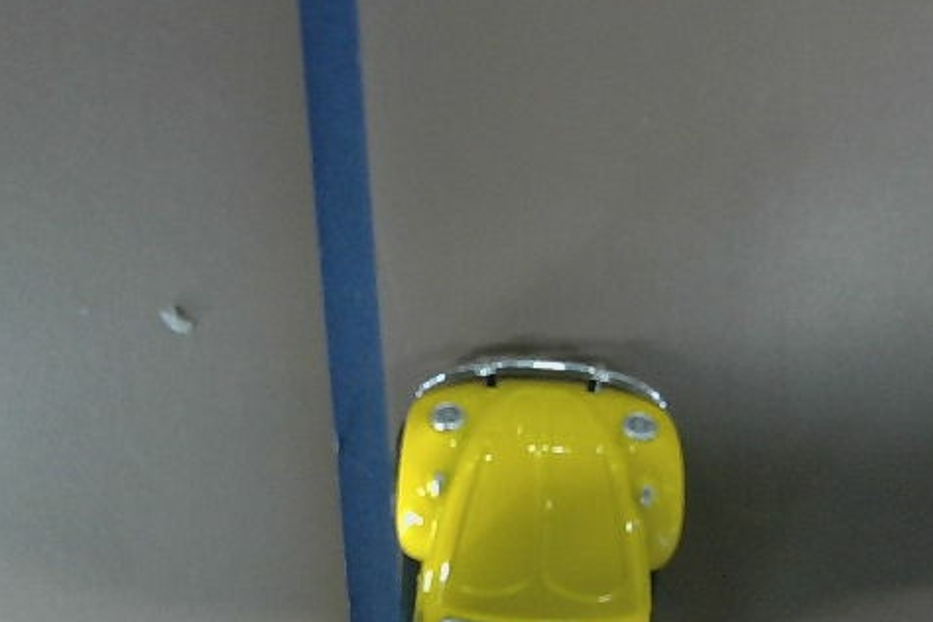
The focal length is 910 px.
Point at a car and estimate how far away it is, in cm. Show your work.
Location: (540, 467)
Endpoints: (416, 592), (650, 592)
Apparent size = 650 − 416 = 234 px
True size ≈ 3.4 cm
Distance = focal length × true size / apparent size = 910 × 3.4 / 234 = 13.2 cm
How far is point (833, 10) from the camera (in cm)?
15.4
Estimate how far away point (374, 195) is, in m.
0.160
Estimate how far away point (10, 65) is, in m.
0.157
